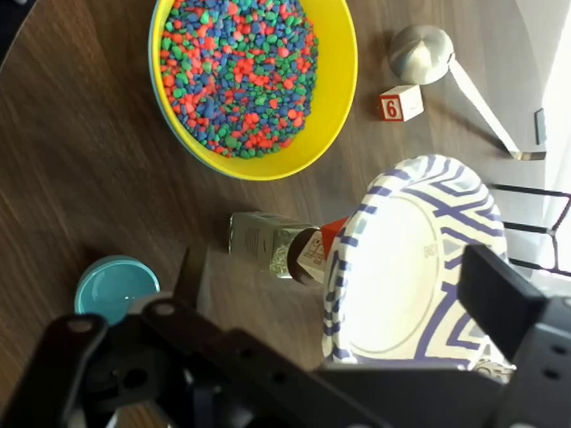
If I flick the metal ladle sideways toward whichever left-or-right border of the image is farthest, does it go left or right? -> left
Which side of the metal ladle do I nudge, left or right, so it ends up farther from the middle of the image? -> left
